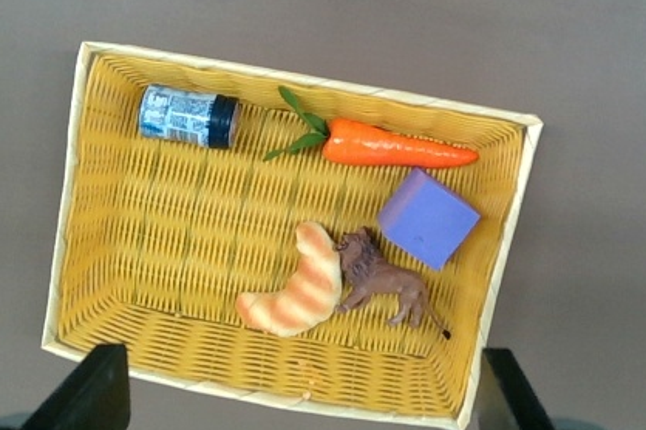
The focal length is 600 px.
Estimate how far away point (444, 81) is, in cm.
56.1
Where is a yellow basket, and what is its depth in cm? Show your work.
Position in the image: (172, 226)
Edge pixels: (62, 201), (499, 277)
Span in pixels = √((499 - 62)² + (277 - 201)²) = 444 px
True span ≈ 38.2 cm
Distance = focal length × true span / span in pixels = 600 × 38.2 / 444 = 51.6 cm
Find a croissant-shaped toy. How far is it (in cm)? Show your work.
Position in the image: (289, 311)
Edge pixels: (263, 330), (334, 246)
Span in pixels = √((334 - 263)² + (330 - 246)²) = 110 px
True span ≈ 10.2 cm
Distance = focal length × true span / span in pixels = 600 × 10.2 / 110 = 55.6 cm
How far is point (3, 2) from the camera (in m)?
0.550
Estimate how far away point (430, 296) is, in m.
0.575
